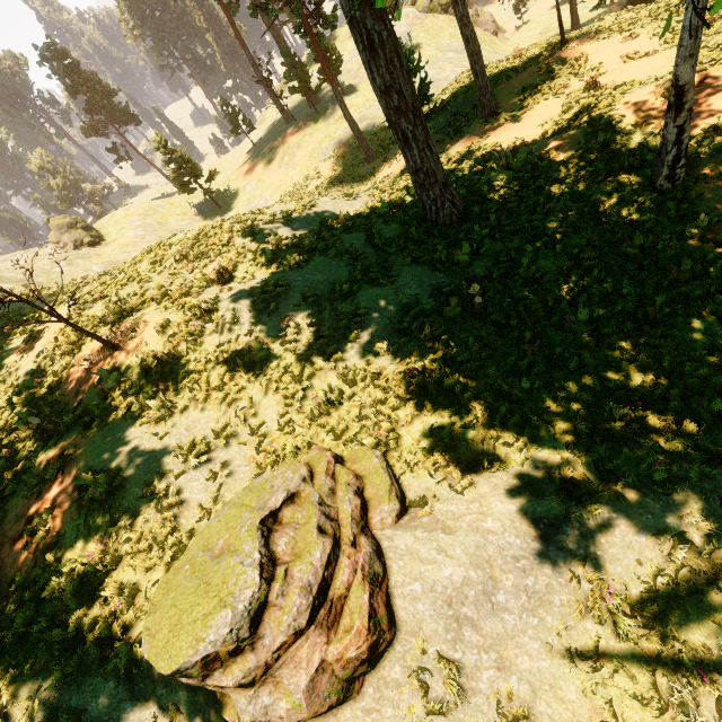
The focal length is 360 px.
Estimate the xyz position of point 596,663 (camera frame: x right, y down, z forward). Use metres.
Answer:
(3.03, 3.91, 4.66)

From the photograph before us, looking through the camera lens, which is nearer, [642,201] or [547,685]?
[547,685]

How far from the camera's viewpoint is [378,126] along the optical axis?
1323 inches

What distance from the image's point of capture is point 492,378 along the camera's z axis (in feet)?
23.5

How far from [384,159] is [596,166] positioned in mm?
22962

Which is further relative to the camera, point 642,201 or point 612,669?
point 642,201

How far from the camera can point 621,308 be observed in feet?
24.0

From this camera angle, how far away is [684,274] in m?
7.34

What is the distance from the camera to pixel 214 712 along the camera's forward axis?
4.86 m

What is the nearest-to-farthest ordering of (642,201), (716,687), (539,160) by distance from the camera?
(716,687), (642,201), (539,160)

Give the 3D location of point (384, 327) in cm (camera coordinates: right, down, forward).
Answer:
(58, -83, 902)

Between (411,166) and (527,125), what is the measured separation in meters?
9.22

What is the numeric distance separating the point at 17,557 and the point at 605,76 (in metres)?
23.7

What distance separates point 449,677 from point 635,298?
7.47 meters

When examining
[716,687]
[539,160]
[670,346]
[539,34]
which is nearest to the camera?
[716,687]

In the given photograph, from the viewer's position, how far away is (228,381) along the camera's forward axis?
8461mm

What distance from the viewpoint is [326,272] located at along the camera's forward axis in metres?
10.7

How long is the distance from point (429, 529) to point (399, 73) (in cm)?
973

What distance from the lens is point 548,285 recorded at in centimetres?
850

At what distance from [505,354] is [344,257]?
19.4 feet

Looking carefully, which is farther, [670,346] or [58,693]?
[670,346]

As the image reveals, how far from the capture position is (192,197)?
45.0 meters

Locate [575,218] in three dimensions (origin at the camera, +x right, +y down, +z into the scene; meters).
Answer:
(5.69, -3.78, 9.55)
